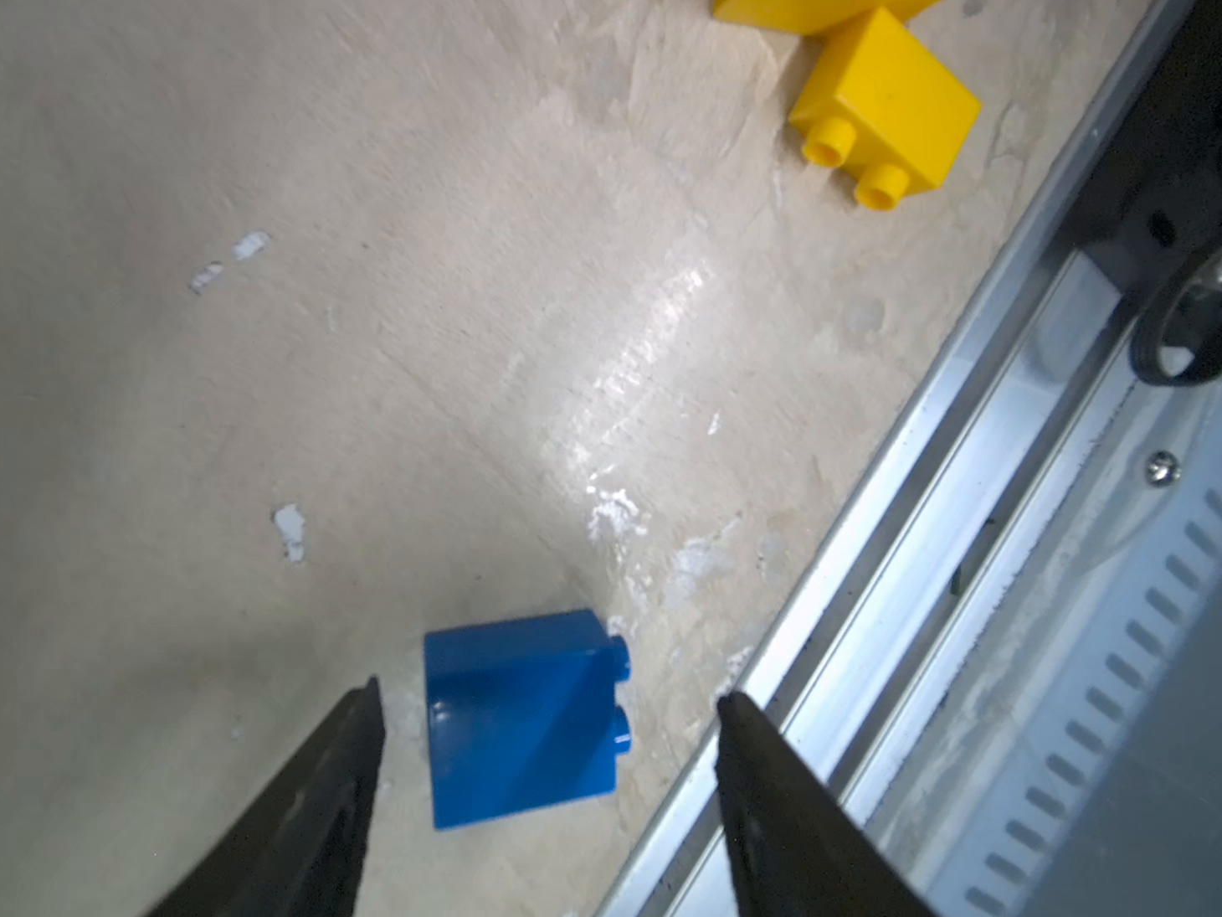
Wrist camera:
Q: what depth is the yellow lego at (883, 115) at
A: 0.112 meters
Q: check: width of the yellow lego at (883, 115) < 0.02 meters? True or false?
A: False
